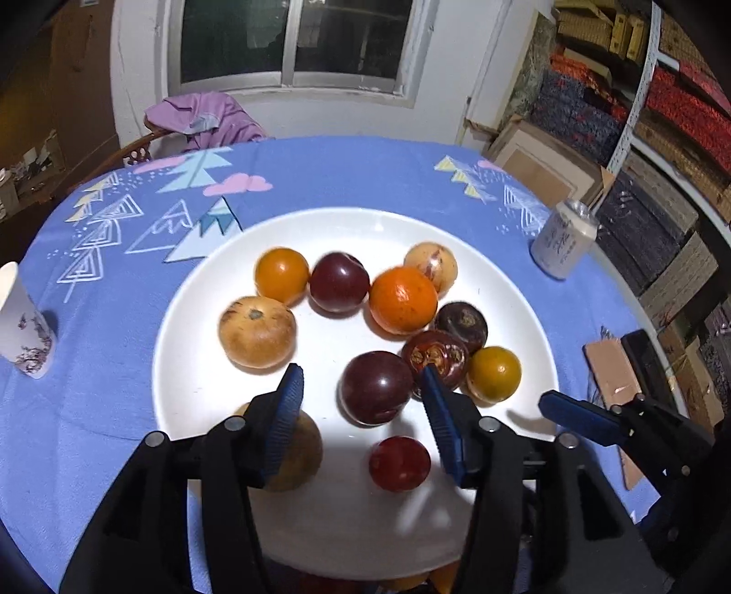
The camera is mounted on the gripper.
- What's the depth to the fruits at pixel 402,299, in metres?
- About 0.170 m.
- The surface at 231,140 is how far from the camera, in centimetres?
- Looks like 69.5 cm.
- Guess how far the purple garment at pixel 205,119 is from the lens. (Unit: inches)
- Around 26.1 in.
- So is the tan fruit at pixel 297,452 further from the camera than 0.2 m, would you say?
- No
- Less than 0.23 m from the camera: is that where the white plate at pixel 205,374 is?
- Yes
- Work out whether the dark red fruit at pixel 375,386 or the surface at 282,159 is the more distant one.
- The surface at 282,159 is further.
